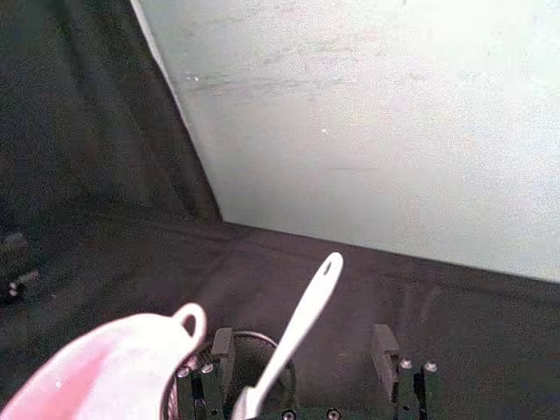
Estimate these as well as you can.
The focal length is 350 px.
From the viewpoint of this photo, the spot at (97, 155) is 34 inches away.
The z-distance from the camera to the spot at (366, 363) is 13 inches.
The range offset of the spot at (77, 152) beyond the spot at (339, 389) is 21 inches.
Of the spot at (461, 192) and the spot at (60, 139), the one in front from the camera's view is the spot at (461, 192).
From the viewpoint of this photo, the spot at (87, 27) is 30 inches away.
